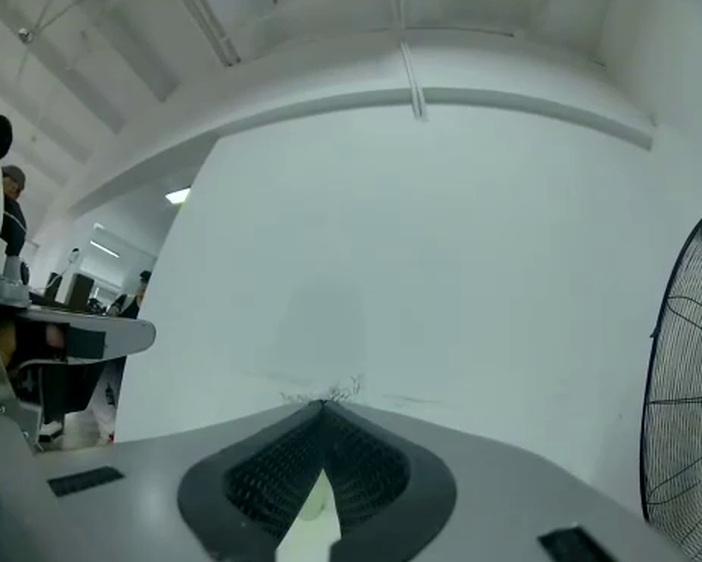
camera to the white wall at pixel (x=449, y=259) distance pls
Report lengths in cm. Answer in a sentence. -> I'd estimate 56.6 cm.
What depth does the camera see the point at (x=344, y=247) at (cm)? Answer in a sentence. -> The point at (x=344, y=247) sits about 63.1 cm away.
Which one is closer up, the point at (x=250, y=299) or the point at (x=169, y=252)? Answer in a sentence. -> The point at (x=250, y=299) sits closer.
Tell me how far into the scene the point at (x=369, y=253) sits, measured from the camera. Report lengths in cm. Tell me briefly. -> Somewhere near 61.1 cm.
Which of the point at (x=416, y=168) and the point at (x=334, y=291) is at the front, depth-wise? Answer in a sentence. -> I'd say the point at (x=334, y=291).
If I'm looking through this camera, how far away is the point at (x=461, y=176) (cm)? Tell me briefly. -> Estimated at 66.3 cm.
